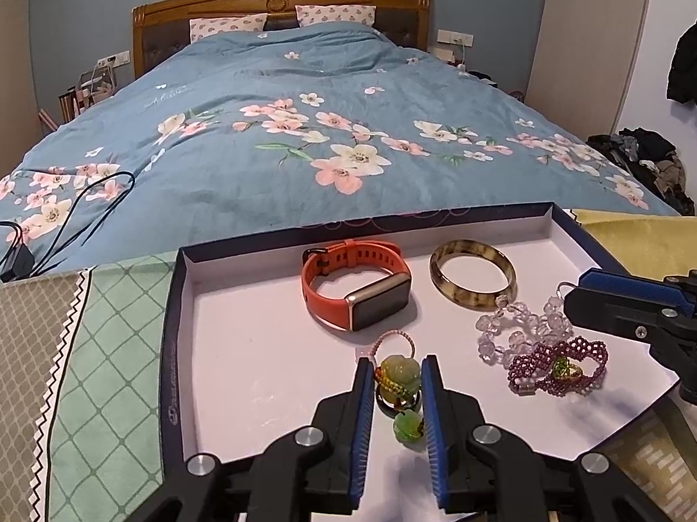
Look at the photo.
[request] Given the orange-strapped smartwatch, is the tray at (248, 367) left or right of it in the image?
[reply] left
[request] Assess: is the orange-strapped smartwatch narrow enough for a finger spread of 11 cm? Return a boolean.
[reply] True
